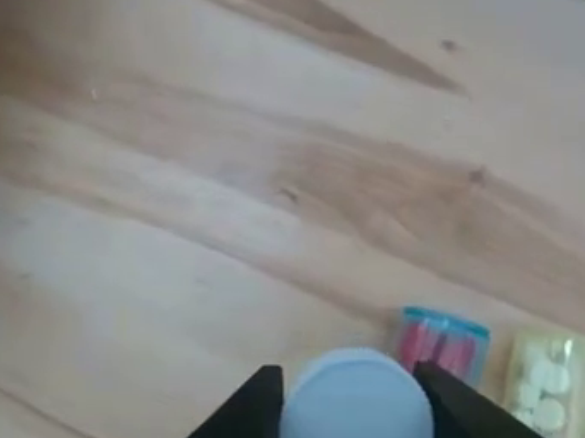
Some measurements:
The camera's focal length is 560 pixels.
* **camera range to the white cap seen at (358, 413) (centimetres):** 8.8
